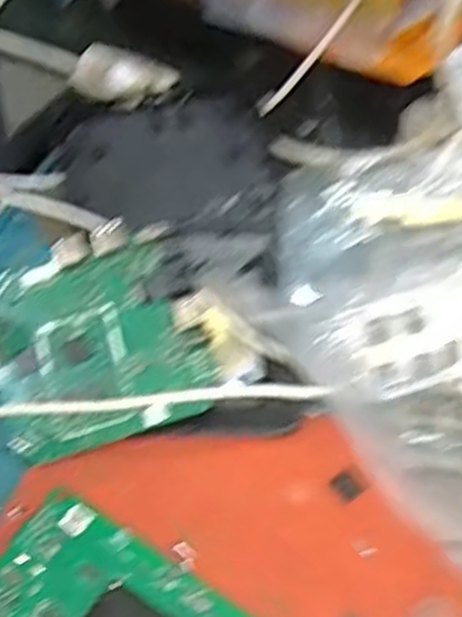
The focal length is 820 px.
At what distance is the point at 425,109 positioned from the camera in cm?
48.9

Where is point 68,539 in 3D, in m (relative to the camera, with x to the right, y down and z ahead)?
(-0.070, 0.099, 0.344)

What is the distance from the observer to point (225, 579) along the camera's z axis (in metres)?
0.34

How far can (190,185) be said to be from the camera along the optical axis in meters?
0.46

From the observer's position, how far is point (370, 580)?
337 mm

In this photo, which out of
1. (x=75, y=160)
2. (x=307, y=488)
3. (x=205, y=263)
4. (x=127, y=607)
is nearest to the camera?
(x=127, y=607)

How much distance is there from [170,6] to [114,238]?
0.20 m

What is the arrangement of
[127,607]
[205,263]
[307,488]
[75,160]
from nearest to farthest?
1. [127,607]
2. [307,488]
3. [205,263]
4. [75,160]

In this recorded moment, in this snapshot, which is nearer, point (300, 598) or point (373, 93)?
point (300, 598)

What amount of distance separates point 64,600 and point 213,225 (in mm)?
195

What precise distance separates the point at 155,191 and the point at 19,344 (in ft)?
0.39

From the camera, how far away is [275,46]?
48.8 cm

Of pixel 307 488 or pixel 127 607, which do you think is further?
pixel 307 488

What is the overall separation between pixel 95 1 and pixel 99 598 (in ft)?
1.25

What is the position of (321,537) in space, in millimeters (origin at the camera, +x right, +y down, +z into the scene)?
(40, 100, 348)

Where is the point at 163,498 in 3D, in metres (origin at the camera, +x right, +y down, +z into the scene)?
(-0.030, 0.084, 0.354)

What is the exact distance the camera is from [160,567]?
0.34 metres

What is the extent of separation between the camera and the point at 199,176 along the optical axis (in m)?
0.46

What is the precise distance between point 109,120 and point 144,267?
0.10 metres

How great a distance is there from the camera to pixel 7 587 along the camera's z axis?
1.083 feet

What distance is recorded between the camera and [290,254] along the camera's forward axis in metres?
0.37

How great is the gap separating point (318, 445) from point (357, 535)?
4.5 cm

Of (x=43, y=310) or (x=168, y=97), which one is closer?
(x=43, y=310)
